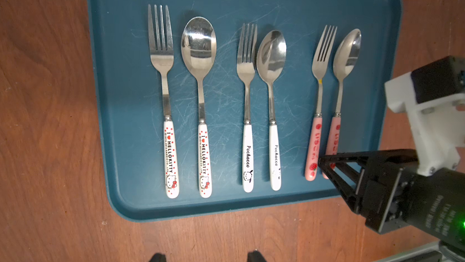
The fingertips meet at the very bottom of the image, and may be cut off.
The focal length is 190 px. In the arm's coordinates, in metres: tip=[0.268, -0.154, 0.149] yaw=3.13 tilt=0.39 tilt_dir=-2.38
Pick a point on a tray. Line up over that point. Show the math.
Tray: at (293, 6)
Going straight down, the gripper lands at: (179, 172)
Offset right in the image ≈ 0.139 m
Offset up in the image ≈ 0.175 m
Image right, in the arm's axes = (cos(yaw), sin(yaw)) = (cos(3.13), sin(3.13)) = (-1.000, 0.012)
Image up, in the arm's axes = (-sin(yaw), cos(yaw)) = (-0.012, -1.000)
Move = offset right · image right + offset up · image up = 0.139 · (-1.000, 0.012) + 0.175 · (-0.012, -1.000) = (-0.141, -0.173) m
Target = tip + move = (0.268, -0.154) + (-0.141, -0.173) = (0.127, -0.327) m
Distance to move = √((-0.141)² + (-0.173)²) = 0.223 m
Lined up before moving (within 0.02 m)? 0.223 ≥ 0.02, so no
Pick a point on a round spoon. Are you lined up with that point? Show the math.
Round spoon: at (347, 54)
Going straight down, the gripper lands at: (179, 172)
Offset right in the image ≈ 0.214 m
Offset up in the image ≈ 0.127 m
Image right, in the arm's axes = (cos(yaw), sin(yaw)) = (cos(3.13), sin(3.13)) = (-1.000, 0.012)
Image up, in the arm's axes = (-sin(yaw), cos(yaw)) = (-0.012, -1.000)
Move = offset right · image right + offset up · image up = 0.214 · (-1.000, 0.012) + 0.127 · (-0.012, -1.000) = (-0.216, -0.124) m
Target = tip + move = (0.268, -0.154) + (-0.216, -0.124) = (0.052, -0.278) m
Distance to move = √((-0.216)² + (-0.124)²) = 0.249 m
Lined up (within 0.02 m)? 0.249 ≥ 0.02, so no
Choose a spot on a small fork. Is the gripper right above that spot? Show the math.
Small fork: at (161, 51)
Going straight down, the gripper lands at: (179, 172)
Offset right in the image ≈ -0.013 m
Offset up in the image ≈ 0.119 m
Image right, in the arm's axes = (cos(yaw), sin(yaw)) = (cos(3.13), sin(3.13)) = (-1.000, 0.012)
Image up, in the arm's axes = (-sin(yaw), cos(yaw)) = (-0.012, -1.000)
Move = offset right · image right + offset up · image up = -0.013 · (-1.000, 0.012) + 0.119 · (-0.012, -1.000) = (0.012, -0.119) m
Target = tip + move = (0.268, -0.154) + (0.012, -0.119) = (0.280, -0.273) m
Distance to move = √(0.012² + (-0.119)²) = 0.120 m
Lined up (within 0.02 m)? 0.120 ≥ 0.02, so no
